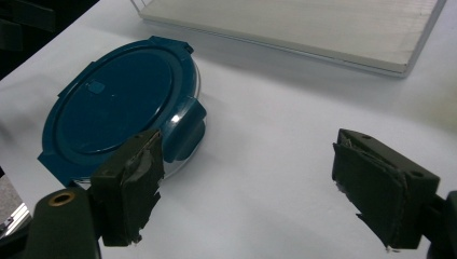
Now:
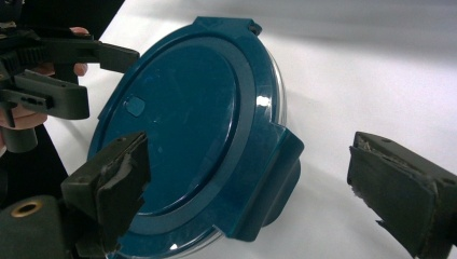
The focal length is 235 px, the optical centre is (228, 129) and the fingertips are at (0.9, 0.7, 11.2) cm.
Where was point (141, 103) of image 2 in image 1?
[102, 85]
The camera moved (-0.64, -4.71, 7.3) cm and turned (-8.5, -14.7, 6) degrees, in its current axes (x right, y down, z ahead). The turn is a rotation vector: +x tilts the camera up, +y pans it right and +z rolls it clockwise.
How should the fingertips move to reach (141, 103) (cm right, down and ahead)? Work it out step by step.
Match in image 1: (102, 85)
Lens distortion: small
Without the rotation = (102, 85) rotated by (8.5, 14.7, -6) degrees = (164, 64)
Shift in y = 64 - 103 = -39 px
Pixels from centre = 64 - 129 = -65 px
Depth = (focal length · move down - pixels from centre · move ahead) / shift = (235 · (-4.71) - (-65) · 7.3) / (-39) = (-1106.85 - (-474.5)) / (-39) = -632.35 / (-39) = 16.2 cm
Right of the camera = (x - centre x) · depth / focal length = (141 - 228) · 16.2 / 235 = -6.0 cm
Down from the camera = (y - centre y) · depth / focal length = (103 - 129) · 16.2 / 235 = -1.8 cm
From the fingertips = (right, down, depth) - fingertips = (-6.0, -1.8, 16.2) - (0.9, 0.7, 11.2) = (-6.9, -2.5, 5.0) cm
Is that point where the fingertips would close? no
